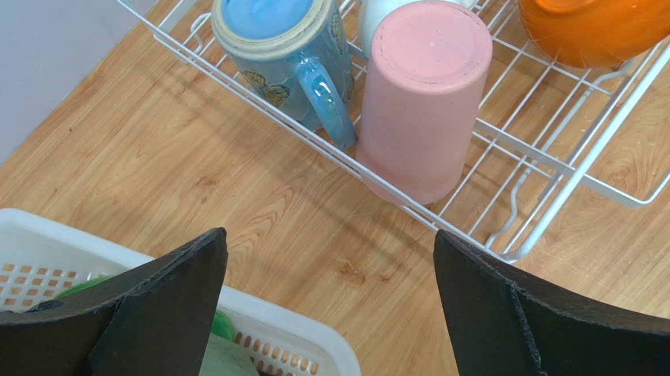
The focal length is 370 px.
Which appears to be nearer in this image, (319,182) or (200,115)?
(319,182)

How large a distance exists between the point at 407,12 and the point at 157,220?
0.331 metres

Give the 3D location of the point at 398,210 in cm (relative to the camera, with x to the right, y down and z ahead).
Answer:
(5.9, 2.1, 35.1)

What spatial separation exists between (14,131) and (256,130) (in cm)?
31.4

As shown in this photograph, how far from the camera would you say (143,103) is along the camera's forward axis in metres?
0.443

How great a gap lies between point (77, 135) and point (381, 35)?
0.426 m

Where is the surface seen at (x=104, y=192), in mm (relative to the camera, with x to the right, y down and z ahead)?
(-266, 6, 421)

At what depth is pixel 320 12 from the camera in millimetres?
230

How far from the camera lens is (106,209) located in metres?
0.415

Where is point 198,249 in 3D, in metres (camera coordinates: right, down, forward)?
(-0.044, 0.020, 0.118)

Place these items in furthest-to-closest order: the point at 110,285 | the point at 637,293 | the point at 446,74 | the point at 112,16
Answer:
the point at 112,16, the point at 637,293, the point at 446,74, the point at 110,285

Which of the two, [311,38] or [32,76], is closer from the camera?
[311,38]

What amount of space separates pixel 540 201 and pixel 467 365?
0.201 m

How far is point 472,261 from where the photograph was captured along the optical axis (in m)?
0.110

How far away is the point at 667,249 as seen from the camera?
0.976ft

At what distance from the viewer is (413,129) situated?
20.9 cm

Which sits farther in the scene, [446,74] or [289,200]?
[289,200]

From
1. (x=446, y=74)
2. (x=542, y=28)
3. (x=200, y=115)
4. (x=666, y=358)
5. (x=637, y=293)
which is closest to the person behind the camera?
(x=666, y=358)

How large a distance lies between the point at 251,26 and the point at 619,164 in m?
0.323

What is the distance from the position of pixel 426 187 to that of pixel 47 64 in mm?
461

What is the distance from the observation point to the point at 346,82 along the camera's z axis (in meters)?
0.302

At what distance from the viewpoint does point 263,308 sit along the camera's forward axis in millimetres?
242

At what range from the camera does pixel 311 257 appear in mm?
354
